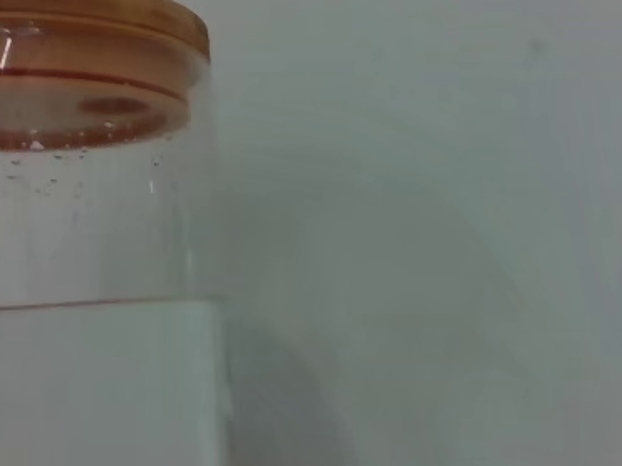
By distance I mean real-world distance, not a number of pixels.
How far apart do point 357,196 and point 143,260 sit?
138 mm

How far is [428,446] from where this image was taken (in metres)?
0.457

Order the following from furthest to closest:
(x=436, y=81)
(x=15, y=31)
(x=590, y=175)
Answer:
(x=436, y=81), (x=590, y=175), (x=15, y=31)

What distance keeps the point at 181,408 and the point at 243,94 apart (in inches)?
7.79

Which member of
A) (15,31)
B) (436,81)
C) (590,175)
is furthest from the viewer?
(436,81)

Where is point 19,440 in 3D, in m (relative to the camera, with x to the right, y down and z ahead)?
(-0.099, 0.071, 0.350)

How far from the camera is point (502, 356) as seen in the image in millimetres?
439

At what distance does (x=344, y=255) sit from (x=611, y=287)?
0.128 meters

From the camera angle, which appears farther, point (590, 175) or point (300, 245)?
point (300, 245)

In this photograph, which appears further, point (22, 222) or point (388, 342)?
point (388, 342)

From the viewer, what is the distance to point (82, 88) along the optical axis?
1.202 ft

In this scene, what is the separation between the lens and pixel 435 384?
456 mm

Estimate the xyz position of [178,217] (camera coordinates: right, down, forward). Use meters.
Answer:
(-0.050, -0.006, 0.389)

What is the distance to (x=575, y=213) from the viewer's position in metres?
0.423

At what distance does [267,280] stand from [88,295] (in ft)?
0.514

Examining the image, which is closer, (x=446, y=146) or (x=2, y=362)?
(x=2, y=362)

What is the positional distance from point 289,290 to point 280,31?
12.8 cm

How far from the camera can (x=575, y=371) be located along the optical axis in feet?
1.382

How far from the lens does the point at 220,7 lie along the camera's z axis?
20.85 inches

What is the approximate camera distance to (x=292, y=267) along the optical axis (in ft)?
1.637

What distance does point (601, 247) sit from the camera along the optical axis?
0.417 metres

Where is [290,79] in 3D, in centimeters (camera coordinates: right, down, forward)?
(-1.0, -7.5, 50.2)

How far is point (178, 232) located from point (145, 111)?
0.152 ft
